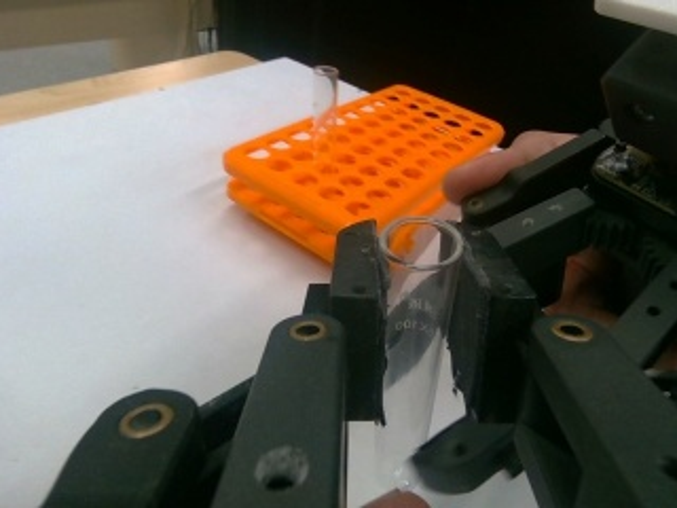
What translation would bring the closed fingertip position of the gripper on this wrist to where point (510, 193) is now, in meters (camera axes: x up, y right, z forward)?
(0.028, 0.044, 0.043)

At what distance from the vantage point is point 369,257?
9.3 centimetres

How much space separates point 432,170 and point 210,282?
0.582ft

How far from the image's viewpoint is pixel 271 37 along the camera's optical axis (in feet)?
4.61

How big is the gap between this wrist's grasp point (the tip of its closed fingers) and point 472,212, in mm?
58

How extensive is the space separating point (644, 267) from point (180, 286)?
241mm

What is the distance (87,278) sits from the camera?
0.28 meters

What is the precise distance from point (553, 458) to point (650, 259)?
8.7 centimetres

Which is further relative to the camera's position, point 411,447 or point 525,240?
point 525,240

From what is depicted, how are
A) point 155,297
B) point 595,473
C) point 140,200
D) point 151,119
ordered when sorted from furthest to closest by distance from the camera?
1. point 151,119
2. point 140,200
3. point 155,297
4. point 595,473

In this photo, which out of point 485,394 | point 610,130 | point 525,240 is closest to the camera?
point 485,394

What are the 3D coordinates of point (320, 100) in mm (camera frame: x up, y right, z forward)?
(96, -11, 289)

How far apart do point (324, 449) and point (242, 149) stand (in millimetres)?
297

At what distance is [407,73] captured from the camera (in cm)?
118.2

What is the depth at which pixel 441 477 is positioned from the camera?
0.10m

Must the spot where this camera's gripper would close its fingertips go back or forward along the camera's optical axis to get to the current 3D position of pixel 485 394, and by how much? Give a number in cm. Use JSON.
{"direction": "back", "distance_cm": 3.0}

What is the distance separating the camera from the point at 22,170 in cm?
35.2

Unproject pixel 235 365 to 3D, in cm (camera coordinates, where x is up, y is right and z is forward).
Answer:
(-5.9, -5.4, 24.7)

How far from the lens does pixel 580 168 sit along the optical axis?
6.23 inches

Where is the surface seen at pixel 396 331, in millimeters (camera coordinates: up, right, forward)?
(-17, 13, 98)

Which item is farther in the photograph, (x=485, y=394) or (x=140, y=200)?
(x=140, y=200)

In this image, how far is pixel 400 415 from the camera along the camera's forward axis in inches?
3.80

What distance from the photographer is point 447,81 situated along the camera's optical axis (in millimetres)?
1108

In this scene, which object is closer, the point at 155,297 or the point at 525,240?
the point at 525,240

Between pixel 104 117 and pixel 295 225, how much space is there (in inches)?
9.53

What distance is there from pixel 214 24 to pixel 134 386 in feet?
6.13

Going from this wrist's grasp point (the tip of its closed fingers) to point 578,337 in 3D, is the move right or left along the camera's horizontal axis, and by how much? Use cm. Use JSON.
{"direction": "right", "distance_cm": 2.2}
